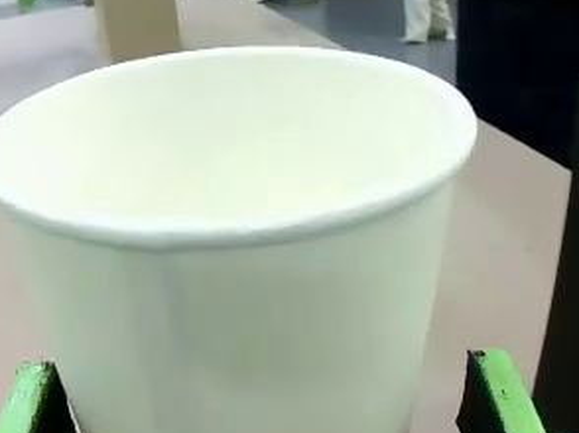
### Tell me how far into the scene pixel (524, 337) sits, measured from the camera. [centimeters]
It's roughly 32.0cm from the lens.

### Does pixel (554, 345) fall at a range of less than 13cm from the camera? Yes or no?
No

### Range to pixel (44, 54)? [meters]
The camera is 0.825m from pixel (44, 54).

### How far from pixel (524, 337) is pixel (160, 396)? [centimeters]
25.7cm

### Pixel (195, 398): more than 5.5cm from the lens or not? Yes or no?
Yes

